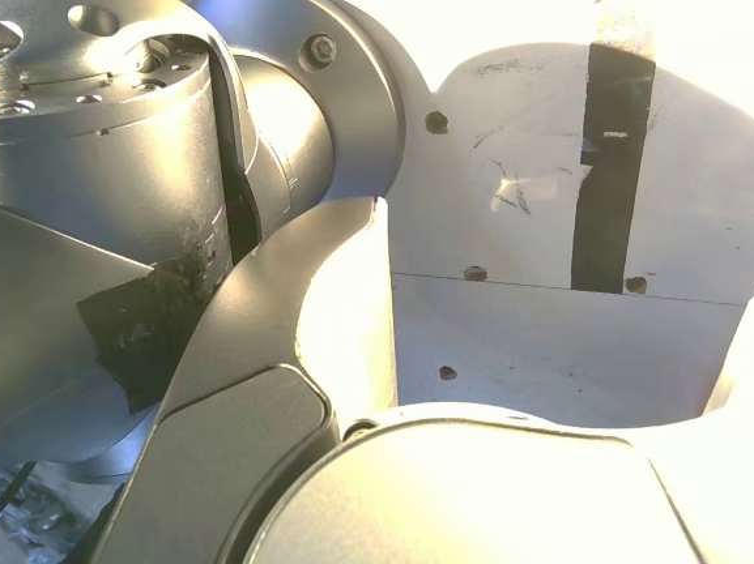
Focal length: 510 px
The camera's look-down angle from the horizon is 48°.
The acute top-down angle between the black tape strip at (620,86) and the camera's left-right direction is 82°.
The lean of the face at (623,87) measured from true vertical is 90°.
